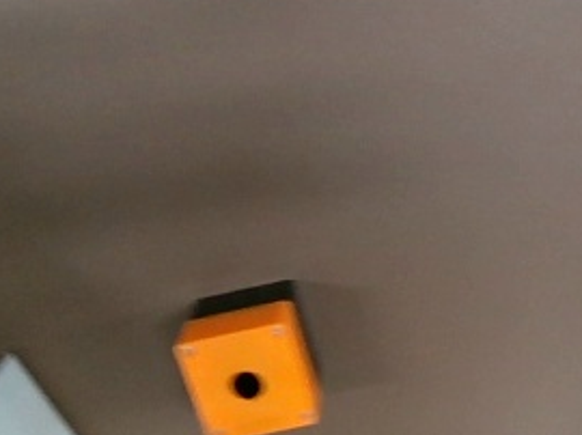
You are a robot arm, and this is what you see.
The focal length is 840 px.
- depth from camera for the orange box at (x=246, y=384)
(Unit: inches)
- The distance between the lens and the orange box at (x=246, y=384) is 22.3 in.
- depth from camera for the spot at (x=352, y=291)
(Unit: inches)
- The distance between the lens and the spot at (x=352, y=291) is 23.3 in.
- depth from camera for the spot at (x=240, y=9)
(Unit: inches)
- The distance between the lens and the spot at (x=240, y=9) is 20.7 in.
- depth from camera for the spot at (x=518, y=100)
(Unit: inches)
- The distance between the lens and the spot at (x=518, y=100) is 20.7 in.
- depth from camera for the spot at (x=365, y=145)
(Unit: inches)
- The distance between the lens and the spot at (x=365, y=145) is 21.6 in.
